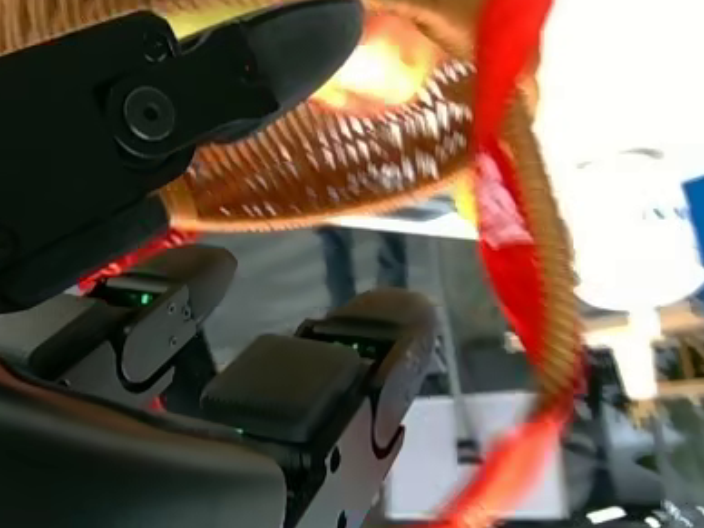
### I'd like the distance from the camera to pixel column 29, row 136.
7.4 cm from the camera.

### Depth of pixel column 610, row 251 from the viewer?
Around 53.0 cm.

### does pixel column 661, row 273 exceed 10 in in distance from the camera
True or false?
True.

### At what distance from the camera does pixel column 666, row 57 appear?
Pixel column 666, row 57 sits about 45.3 cm away.

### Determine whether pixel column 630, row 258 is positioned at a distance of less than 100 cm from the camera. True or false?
True.

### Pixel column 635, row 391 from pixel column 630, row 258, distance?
My estimate is 90.0 cm.

